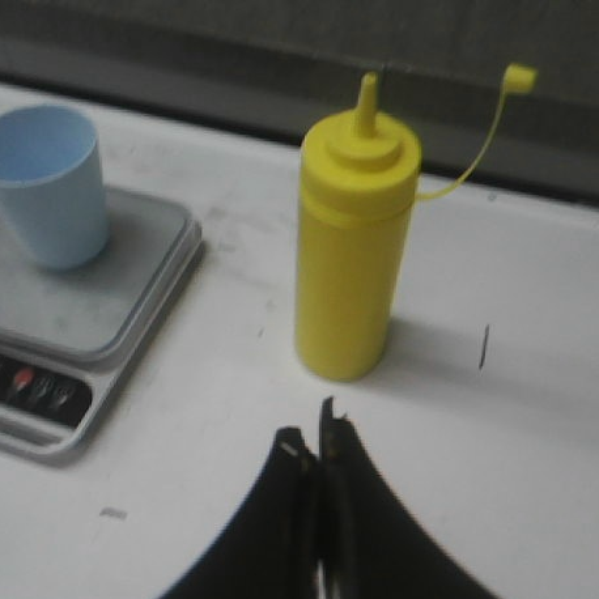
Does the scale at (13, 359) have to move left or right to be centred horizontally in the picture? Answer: right
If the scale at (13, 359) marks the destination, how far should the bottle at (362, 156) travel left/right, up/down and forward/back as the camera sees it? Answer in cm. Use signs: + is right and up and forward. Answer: (-21.1, -10.6, +9.9)
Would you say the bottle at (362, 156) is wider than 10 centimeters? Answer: No.
